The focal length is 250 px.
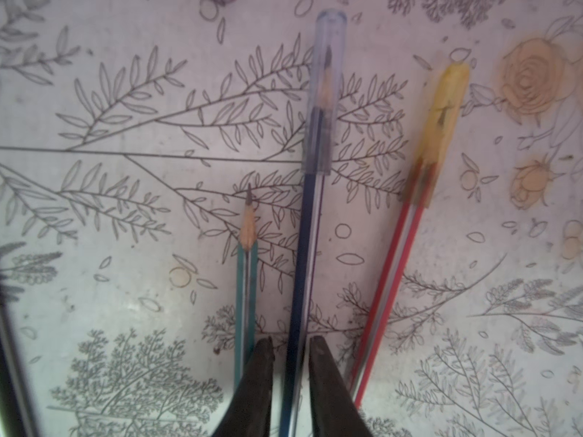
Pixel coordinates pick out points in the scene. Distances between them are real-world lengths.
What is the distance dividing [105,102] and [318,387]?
103 mm

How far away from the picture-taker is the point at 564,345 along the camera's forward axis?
0.415 feet

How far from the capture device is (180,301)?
0.297 ft

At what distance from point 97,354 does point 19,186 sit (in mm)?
59

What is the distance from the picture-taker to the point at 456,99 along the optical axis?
0.299 ft

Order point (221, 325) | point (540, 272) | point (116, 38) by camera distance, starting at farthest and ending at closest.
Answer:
1. point (540, 272)
2. point (221, 325)
3. point (116, 38)

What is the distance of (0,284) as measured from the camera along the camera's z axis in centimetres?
8.0

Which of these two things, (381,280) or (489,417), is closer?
(381,280)

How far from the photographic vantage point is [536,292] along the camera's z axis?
0.386 ft

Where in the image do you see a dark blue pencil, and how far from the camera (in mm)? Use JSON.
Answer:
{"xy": [308, 246], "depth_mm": 91}

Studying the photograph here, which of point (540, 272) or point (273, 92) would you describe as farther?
point (540, 272)

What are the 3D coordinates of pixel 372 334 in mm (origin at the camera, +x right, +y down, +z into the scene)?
(34, 46, 105)

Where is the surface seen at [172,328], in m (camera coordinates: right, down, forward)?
(-0.045, 0.038, 0.092)

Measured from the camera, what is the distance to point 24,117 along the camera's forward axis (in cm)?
7.4

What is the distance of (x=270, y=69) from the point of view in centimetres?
8.2

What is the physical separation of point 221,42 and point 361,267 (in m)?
0.091

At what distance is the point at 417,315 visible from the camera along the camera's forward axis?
0.355ft

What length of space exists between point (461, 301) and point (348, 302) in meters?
0.054
